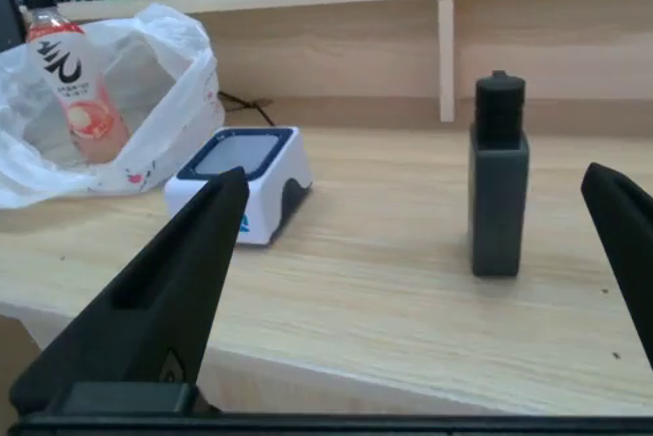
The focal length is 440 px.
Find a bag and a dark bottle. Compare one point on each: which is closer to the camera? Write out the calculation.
Bag: at (27, 168), depth ≈ 49.9 cm
Dark bottle: at (498, 172), depth ≈ 27.0 cm
Compare the depths: 27.0 < 49.9
Closer: dark bottle
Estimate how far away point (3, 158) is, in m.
0.49
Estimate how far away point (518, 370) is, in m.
0.26
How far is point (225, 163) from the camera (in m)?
0.39
